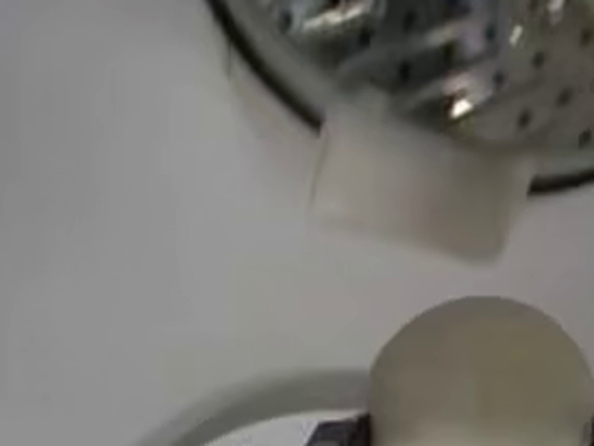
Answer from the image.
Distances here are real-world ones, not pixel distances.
Q: Estimate the distance that separates pixel (473, 253) and pixel (131, 362).
A: 0.225m
Q: Which one's further back, pixel (399, 225) or pixel (501, 107)?
A: pixel (399, 225)
Q: Give me the range from the camera to pixel (240, 188).
A: 0.480m
Q: What's the camera's distance to pixel (131, 362)?
A: 0.456m
Q: how far away is pixel (473, 253) from the camera in this shot
A: 0.475m
Q: Guess how far pixel (40, 179) is from the lens.
A: 0.478m
Q: So is pixel (366, 344) further from the camera than 0.2m, would you say?
A: yes
